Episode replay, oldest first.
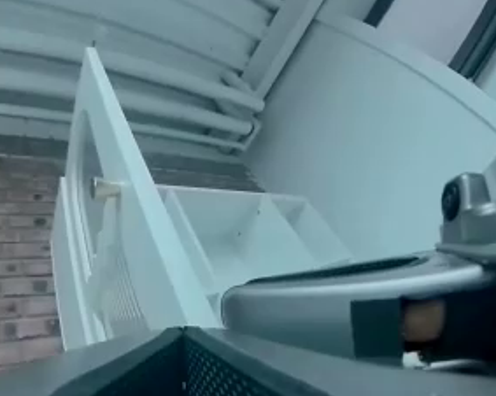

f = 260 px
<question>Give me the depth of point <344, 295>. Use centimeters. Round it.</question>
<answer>9 cm.</answer>
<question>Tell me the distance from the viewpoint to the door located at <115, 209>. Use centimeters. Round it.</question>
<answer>20 cm.</answer>
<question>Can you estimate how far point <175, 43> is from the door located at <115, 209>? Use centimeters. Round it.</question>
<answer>147 cm.</answer>
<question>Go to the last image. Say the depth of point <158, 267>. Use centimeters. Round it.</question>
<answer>15 cm.</answer>
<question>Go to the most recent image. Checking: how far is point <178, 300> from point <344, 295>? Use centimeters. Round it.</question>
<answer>9 cm.</answer>
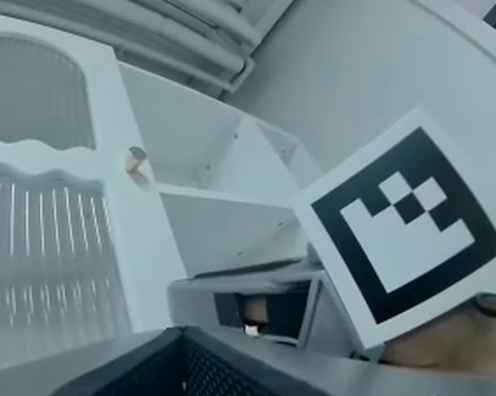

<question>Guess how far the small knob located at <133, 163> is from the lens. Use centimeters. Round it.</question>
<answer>25 cm.</answer>
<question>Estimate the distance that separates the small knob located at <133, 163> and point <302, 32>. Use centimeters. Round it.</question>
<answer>141 cm.</answer>
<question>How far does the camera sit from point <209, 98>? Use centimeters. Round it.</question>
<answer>62 cm.</answer>
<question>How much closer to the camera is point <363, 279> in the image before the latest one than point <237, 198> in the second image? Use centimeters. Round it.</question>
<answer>32 cm.</answer>
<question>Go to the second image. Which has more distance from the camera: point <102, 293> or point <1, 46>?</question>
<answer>Point <1, 46>.</answer>
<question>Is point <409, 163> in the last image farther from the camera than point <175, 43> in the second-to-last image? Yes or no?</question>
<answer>No.</answer>
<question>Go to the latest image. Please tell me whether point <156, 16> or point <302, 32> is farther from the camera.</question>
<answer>Point <302, 32>.</answer>
